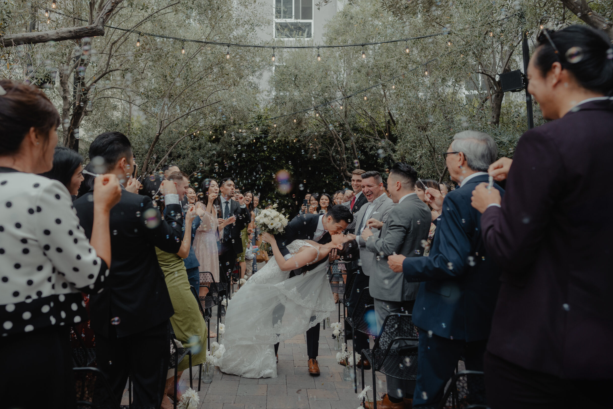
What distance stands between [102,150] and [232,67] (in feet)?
34.2

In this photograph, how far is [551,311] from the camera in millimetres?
1337

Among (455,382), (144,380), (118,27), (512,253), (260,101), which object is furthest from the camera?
(260,101)

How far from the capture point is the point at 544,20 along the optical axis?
710 cm

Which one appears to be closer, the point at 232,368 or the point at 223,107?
the point at 232,368

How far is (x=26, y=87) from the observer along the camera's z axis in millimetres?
1552

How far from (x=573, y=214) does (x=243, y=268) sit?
861 cm

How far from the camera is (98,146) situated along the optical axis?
249 centimetres

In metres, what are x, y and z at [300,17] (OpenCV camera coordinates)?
(-0.29, -9.51, 21.45)

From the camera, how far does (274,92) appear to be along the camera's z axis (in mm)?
16983

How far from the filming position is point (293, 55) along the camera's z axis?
16311 mm

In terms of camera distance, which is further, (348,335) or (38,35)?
(348,335)

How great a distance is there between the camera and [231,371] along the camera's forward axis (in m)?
4.53

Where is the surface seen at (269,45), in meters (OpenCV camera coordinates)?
(-1.30, -5.52, 14.67)

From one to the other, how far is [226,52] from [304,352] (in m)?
9.44

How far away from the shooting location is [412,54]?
11.6 m

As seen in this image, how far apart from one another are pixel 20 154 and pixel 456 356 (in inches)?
93.1

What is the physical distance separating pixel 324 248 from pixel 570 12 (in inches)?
260

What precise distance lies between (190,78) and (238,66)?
141cm

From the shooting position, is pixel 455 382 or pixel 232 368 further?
pixel 232 368

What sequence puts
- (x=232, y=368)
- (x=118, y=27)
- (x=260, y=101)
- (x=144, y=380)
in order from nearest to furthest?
(x=144, y=380)
(x=232, y=368)
(x=118, y=27)
(x=260, y=101)

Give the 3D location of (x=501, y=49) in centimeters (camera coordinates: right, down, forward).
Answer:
(398, -317, 866)

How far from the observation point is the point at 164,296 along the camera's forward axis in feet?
8.63
